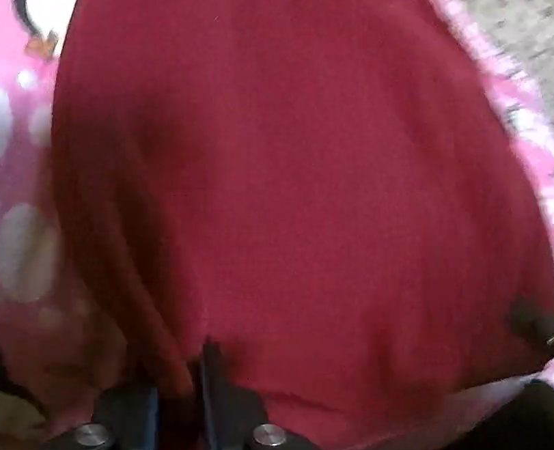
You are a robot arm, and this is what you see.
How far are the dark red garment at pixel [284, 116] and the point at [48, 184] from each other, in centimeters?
9.4
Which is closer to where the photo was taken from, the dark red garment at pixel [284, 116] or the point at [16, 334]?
point at [16, 334]
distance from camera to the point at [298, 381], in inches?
5.7
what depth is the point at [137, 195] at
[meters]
0.108
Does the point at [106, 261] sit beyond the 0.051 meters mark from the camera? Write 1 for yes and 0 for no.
1
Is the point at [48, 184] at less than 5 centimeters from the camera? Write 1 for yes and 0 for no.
0
